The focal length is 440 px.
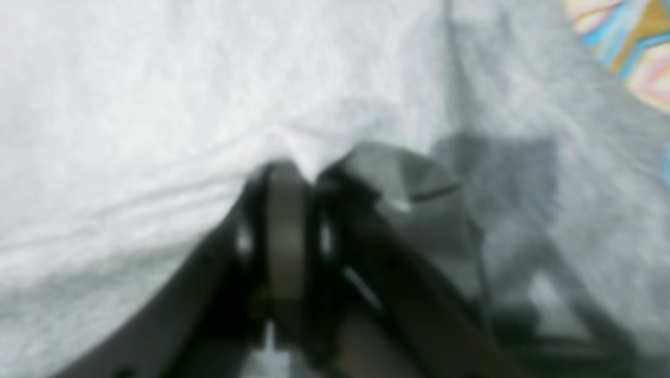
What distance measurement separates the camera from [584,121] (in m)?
0.16

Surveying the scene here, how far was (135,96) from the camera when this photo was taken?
199 mm

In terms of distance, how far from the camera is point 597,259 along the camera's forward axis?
0.484 ft

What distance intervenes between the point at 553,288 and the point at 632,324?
25mm

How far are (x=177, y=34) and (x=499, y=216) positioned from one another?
0.16 metres

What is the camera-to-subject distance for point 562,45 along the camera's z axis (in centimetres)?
18.4

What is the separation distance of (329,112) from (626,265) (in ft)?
0.38

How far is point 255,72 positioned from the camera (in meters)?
0.20

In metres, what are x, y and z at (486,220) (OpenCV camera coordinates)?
(0.051, 0.011, 0.154)

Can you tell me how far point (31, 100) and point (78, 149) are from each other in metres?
0.04

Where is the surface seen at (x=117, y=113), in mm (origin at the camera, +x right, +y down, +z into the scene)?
(-101, -35, 198)

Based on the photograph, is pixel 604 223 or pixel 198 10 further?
pixel 198 10

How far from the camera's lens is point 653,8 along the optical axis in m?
0.19

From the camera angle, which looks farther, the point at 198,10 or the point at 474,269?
the point at 198,10

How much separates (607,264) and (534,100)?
61mm

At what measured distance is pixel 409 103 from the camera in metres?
0.17

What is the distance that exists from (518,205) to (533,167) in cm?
1.5

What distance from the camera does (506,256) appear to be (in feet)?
0.49

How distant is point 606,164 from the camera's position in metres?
0.15

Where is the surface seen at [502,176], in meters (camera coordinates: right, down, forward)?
(0.058, -0.004, 0.158)
